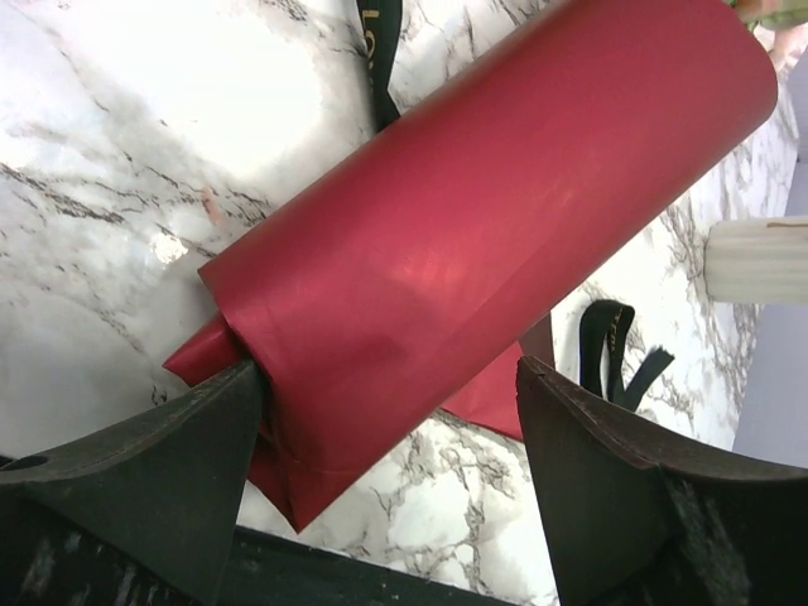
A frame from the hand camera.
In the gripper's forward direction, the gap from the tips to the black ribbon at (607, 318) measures 11.7 cm.
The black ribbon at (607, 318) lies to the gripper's right.
